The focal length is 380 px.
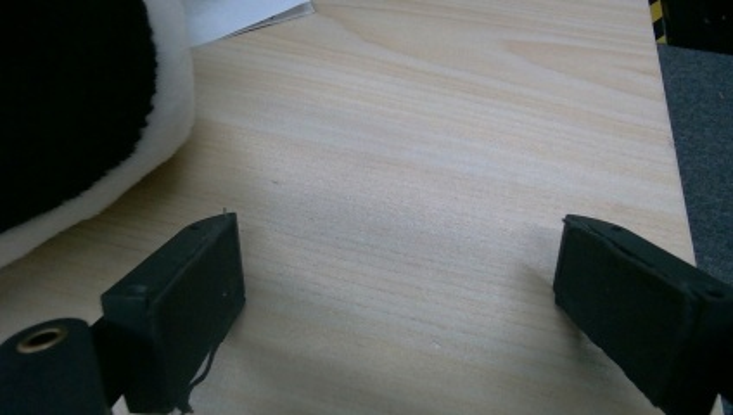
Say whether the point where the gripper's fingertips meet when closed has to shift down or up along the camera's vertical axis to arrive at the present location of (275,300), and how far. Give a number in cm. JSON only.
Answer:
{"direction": "down", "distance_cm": 1.8}

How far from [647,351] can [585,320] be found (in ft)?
0.050

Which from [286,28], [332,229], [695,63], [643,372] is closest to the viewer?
[643,372]

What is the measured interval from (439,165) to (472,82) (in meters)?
0.041

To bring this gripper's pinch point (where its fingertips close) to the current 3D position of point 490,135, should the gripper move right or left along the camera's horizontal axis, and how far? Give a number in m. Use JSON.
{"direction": "right", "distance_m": 0.033}

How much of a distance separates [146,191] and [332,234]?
0.061m

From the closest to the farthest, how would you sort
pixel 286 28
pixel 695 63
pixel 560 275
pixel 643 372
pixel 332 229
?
1. pixel 643 372
2. pixel 560 275
3. pixel 332 229
4. pixel 286 28
5. pixel 695 63

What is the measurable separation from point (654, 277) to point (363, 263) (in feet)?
0.215

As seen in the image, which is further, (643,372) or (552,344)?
(552,344)

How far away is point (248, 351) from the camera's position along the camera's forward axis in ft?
0.311

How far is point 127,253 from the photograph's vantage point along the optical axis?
10.7 cm

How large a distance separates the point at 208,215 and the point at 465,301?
79mm

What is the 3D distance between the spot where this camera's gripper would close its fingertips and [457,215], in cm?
1.9

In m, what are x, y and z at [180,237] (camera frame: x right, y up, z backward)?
(-0.036, -0.006, -0.074)

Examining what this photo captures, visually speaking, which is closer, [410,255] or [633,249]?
[633,249]

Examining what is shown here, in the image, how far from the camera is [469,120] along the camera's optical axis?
0.430 feet

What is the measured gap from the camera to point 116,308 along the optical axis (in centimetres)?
5.5

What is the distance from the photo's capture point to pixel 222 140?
0.127m

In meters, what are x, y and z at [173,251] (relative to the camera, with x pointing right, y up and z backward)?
(-0.035, -0.008, -0.068)

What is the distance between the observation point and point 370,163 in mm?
122

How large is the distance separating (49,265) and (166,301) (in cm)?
7.5

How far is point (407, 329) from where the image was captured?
0.320ft

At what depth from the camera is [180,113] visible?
0.342 ft

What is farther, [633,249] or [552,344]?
[552,344]

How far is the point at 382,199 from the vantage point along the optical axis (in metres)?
0.116

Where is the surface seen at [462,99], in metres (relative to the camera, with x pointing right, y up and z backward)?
(0.035, 0.039, -0.135)

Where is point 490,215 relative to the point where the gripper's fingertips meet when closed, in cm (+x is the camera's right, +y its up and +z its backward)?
(2.9, 0.4, -0.1)
